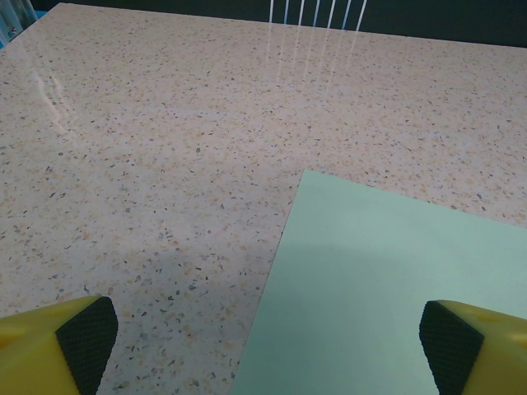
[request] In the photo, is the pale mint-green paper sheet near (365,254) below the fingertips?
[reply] No.
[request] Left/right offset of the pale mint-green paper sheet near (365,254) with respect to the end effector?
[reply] Maybe 6.0 centimetres to the right.
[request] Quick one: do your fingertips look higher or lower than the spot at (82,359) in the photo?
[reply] The fingertips are higher in the photo.
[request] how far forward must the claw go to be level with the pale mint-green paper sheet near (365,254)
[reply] Still 9.3 centimetres.
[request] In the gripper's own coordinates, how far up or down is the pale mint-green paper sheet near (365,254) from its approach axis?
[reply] Shift 4.8 centimetres down.
